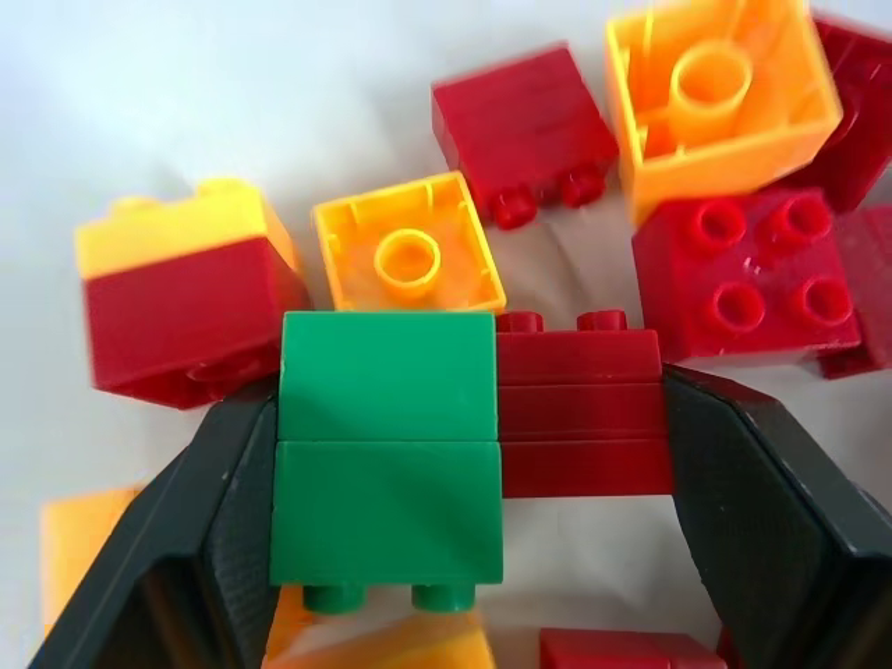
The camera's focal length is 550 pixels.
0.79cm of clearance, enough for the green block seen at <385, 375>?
no
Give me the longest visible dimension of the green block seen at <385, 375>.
3.3cm
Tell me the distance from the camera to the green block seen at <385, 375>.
8.4cm
